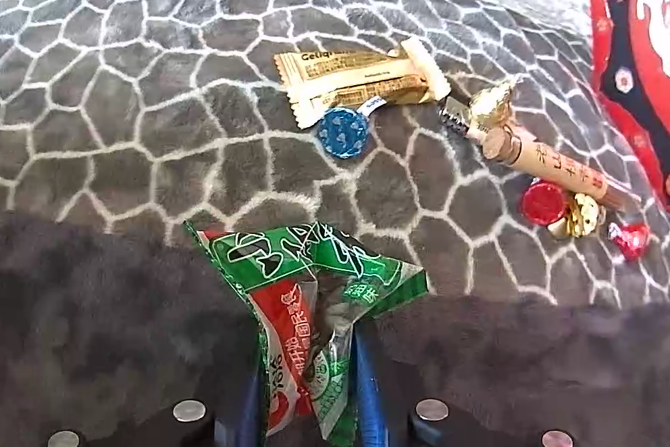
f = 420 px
Seen from the camera, is the motion right or left when the hand shifts sideways from where the gold wafer bar is to where the red foil coin at column 543, row 203 is?
A. left B. right
Answer: B
From the camera's view, to catch the red foil coin at column 543, row 203 before it topples sideways into the gold wafer bar, put the support on its left or right side?
A. right B. left
Answer: B
